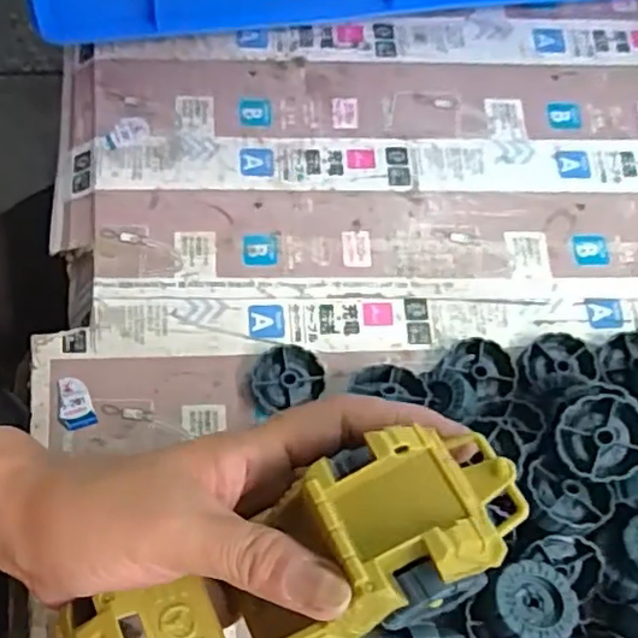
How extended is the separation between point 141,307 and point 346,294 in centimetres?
11.5

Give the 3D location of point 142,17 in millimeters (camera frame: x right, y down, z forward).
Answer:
(-114, -178, 469)

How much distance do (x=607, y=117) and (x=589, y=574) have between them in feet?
0.97

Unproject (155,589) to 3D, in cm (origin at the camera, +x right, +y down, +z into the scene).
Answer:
(-5.9, 9.8, 23.2)

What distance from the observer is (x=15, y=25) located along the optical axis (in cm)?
143.5

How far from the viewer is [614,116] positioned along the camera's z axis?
0.51 m

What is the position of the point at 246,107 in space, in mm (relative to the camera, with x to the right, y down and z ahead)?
(-50, -122, 466)

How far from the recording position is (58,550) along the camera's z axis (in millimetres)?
216

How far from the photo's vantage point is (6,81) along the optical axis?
1380 millimetres

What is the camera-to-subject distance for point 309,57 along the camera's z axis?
0.50m

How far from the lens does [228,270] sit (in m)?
0.41

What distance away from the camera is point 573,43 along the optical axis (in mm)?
537

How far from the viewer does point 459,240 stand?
1.457 ft

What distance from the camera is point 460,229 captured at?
0.45 meters

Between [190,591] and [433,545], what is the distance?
9.0 cm

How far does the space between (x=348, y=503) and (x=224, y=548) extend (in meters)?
0.05

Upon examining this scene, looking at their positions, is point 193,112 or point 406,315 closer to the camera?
point 406,315

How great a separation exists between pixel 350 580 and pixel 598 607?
194mm

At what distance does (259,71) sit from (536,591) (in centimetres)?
34.9
